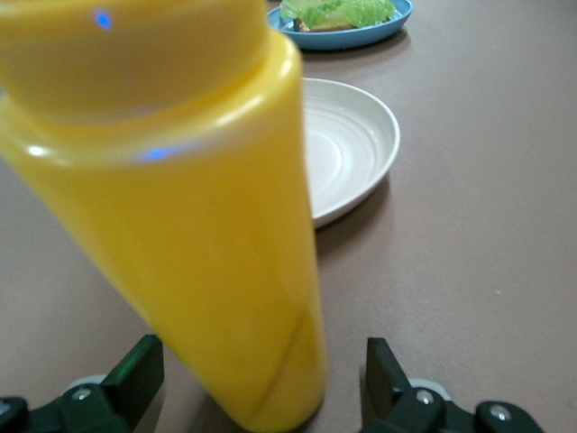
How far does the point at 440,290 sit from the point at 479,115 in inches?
7.21

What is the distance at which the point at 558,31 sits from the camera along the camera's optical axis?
1.294ft

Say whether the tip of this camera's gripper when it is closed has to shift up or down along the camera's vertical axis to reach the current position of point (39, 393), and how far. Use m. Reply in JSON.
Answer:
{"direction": "down", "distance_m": 0.019}

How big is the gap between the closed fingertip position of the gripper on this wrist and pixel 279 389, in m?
0.049

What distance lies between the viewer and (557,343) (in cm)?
14.7

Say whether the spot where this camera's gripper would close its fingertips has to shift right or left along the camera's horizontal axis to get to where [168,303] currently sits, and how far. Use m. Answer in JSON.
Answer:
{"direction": "left", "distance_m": 0.020}

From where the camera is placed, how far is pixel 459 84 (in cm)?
32.8

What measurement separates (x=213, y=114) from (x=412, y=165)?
8.01 inches

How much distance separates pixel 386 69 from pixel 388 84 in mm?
39

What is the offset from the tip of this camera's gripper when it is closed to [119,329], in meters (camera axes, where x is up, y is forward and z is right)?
(0.004, 0.011, -0.076)

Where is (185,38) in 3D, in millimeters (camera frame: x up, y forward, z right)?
(33, 64, -20)

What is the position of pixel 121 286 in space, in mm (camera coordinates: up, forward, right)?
(-18, 89, -44)

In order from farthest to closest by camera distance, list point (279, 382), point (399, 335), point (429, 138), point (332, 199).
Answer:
point (429, 138) > point (332, 199) > point (399, 335) > point (279, 382)

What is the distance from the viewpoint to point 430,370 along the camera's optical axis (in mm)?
145

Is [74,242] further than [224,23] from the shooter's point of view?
Yes

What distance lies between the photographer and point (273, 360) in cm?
10.7

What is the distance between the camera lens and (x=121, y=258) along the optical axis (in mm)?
78

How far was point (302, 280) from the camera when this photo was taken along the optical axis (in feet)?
0.353

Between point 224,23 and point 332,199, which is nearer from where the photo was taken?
point 224,23

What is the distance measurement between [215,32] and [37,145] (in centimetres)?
4.1

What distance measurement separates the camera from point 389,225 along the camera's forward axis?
20.6cm

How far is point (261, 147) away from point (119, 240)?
0.036 meters

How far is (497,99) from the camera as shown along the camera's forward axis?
30.0 centimetres

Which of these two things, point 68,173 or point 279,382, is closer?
point 68,173

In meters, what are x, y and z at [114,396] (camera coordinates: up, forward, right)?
(-0.058, 0.113, -0.058)

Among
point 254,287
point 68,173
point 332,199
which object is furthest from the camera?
point 332,199

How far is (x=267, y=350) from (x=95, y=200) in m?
0.063
